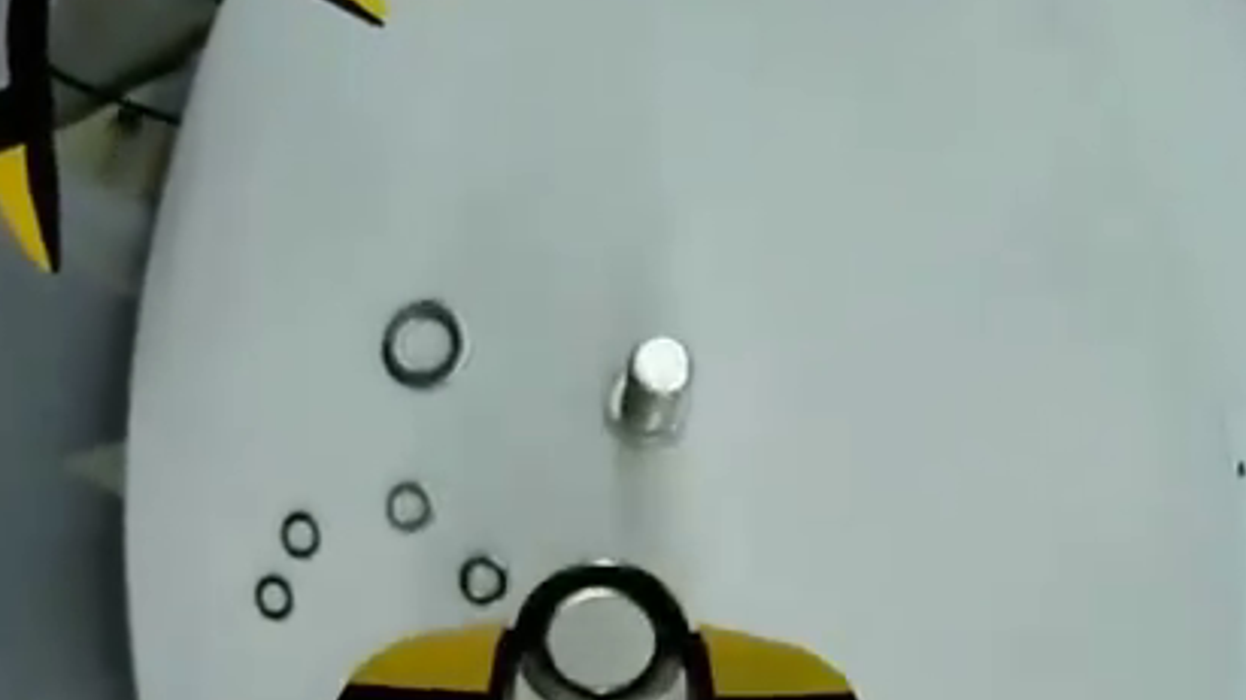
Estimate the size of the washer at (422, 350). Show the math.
Real size: about 3.5 cm
Edges: (422, 301), (422, 389)
Size in pixels = 389 - 301 = 88 px
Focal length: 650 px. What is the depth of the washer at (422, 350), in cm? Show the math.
Depth = focal length * real size / size in pixels = 650 * 3.5 / 88 = 25.9 cm
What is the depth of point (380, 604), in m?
0.221
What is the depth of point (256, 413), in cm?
24.3
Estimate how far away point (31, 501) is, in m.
0.215
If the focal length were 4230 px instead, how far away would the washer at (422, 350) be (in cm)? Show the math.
Depth = focal length * real size / size in pixels = 4230 * 3.5 / 88 = 168.2 cm
